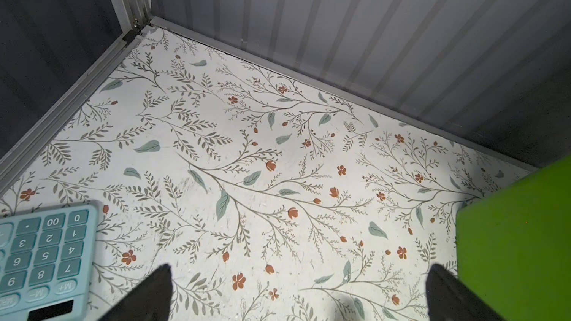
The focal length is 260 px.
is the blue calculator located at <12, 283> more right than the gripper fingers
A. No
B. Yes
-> A
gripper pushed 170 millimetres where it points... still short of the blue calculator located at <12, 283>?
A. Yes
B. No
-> B
